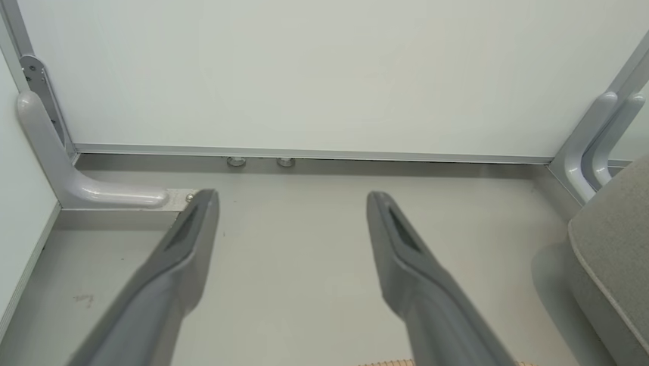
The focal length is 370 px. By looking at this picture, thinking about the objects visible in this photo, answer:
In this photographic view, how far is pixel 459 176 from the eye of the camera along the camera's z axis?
0.826 metres

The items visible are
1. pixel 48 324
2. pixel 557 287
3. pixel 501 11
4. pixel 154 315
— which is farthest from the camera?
pixel 557 287

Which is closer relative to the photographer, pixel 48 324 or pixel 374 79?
pixel 48 324

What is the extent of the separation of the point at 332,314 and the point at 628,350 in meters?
0.375

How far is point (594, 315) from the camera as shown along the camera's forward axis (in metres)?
0.543

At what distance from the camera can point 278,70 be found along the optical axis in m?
0.551

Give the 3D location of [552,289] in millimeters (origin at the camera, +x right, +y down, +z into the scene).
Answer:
(376, 175, 648)

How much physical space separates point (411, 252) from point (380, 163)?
0.734 meters

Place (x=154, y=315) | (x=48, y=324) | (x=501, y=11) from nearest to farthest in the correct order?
(x=154, y=315)
(x=48, y=324)
(x=501, y=11)

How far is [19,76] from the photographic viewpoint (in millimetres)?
377

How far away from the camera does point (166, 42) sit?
0.489 m

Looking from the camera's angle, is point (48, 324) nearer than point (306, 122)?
Yes

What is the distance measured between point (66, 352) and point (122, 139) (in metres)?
0.327

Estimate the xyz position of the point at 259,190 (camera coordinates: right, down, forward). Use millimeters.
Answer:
(-122, 14, 688)

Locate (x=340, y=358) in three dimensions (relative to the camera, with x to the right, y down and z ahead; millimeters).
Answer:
(22, 232, 494)

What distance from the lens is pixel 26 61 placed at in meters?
0.455

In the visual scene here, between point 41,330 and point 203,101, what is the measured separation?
0.388m

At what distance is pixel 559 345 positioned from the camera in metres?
0.573

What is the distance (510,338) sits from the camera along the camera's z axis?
1.854 feet

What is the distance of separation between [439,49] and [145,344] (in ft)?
1.973

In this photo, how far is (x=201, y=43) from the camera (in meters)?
0.500

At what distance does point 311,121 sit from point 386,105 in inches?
5.00

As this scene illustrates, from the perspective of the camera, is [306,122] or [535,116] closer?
[306,122]
